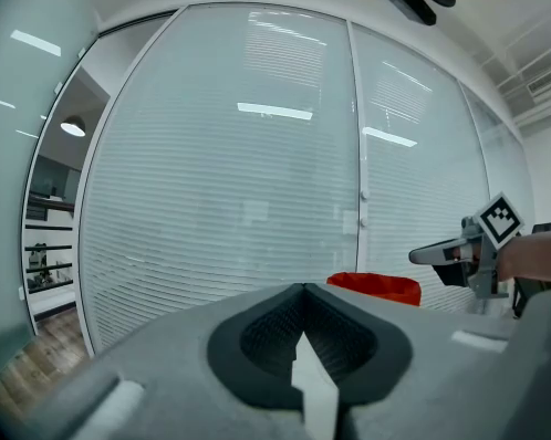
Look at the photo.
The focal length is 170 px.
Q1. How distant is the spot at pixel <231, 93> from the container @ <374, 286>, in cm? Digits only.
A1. 76.4

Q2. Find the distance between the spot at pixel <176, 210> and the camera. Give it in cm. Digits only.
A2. 50.3

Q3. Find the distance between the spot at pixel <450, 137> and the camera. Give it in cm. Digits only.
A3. 55.5

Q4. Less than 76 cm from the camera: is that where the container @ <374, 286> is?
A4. yes

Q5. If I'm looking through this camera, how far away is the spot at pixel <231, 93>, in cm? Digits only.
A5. 52.2

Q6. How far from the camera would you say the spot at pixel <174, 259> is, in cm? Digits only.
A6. 49.7

